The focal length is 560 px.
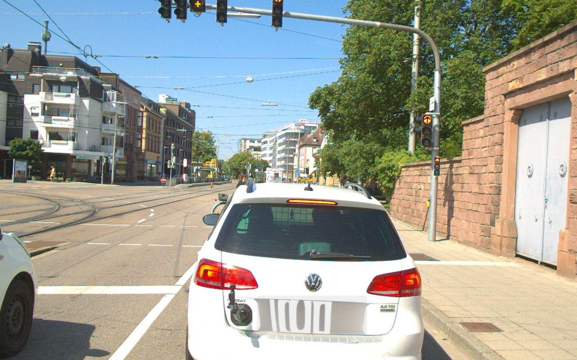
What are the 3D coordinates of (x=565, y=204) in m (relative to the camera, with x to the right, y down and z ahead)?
(4.78, 0.41, 9.74)

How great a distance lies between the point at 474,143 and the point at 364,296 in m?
10.8

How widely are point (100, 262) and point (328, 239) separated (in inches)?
272

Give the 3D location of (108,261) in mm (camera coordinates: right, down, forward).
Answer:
(-3112, 1346, 9745)

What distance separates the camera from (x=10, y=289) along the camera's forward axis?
14.8 feet

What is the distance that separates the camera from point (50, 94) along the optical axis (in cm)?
6970

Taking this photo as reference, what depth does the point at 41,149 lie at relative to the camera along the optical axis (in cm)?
6782

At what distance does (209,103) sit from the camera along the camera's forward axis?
57.7m

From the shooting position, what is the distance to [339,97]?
25937mm

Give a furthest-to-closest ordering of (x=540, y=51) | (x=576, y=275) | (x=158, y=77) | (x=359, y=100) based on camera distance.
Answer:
1. (x=158, y=77)
2. (x=359, y=100)
3. (x=540, y=51)
4. (x=576, y=275)

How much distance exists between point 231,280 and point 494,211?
9.58 m

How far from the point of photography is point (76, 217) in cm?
1919

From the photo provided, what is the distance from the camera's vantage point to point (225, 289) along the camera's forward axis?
12.1 ft

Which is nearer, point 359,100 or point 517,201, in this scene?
point 517,201

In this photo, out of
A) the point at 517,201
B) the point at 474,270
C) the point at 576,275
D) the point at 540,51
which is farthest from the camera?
the point at 517,201

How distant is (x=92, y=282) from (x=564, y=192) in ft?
25.7

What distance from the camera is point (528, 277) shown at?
28.8ft

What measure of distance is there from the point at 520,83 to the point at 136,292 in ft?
26.8

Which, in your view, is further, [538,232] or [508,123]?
[508,123]

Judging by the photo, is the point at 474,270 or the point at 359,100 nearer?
the point at 474,270

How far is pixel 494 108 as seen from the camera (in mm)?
12271

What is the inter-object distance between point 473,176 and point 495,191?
1438mm

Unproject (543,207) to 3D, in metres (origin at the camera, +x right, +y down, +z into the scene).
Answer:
(4.74, 0.49, 10.46)
